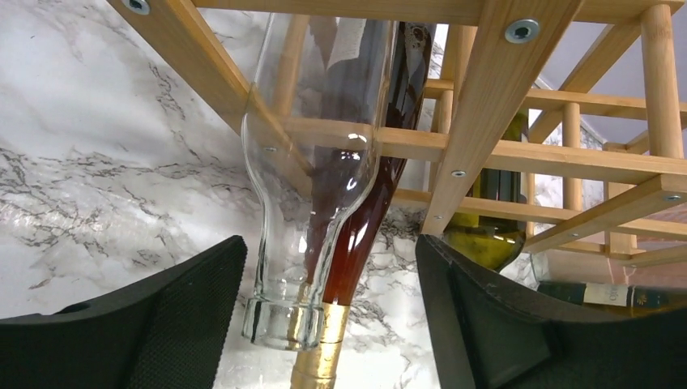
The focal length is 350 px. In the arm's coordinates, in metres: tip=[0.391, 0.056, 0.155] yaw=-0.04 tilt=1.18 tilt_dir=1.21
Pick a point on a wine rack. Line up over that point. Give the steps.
Wine rack: at (494, 61)
Where the gripper would land: (329, 243)
Error right in the image ≈ 0.001 m
Error up in the image ≈ 0.046 m
Image right, in the arm's axes = (cos(yaw), sin(yaw)) = (cos(-0.04), sin(-0.04)) = (0.999, -0.040)
Image up, in the arm's axes = (-sin(yaw), cos(yaw)) = (0.040, 0.999)
Move = error right × image right + error up × image up = 0.001 × (0.999, -0.040) + 0.046 × (0.040, 0.999) = (0.003, 0.046) m
New position = tip + move = (0.391, 0.056) + (0.003, 0.046) = (0.394, 0.102) m
Length of the move = √(0.003² + 0.046²) = 0.046 m
Lined up to begin with (within 0.02 m)? 0.046 ≥ 0.02, so no
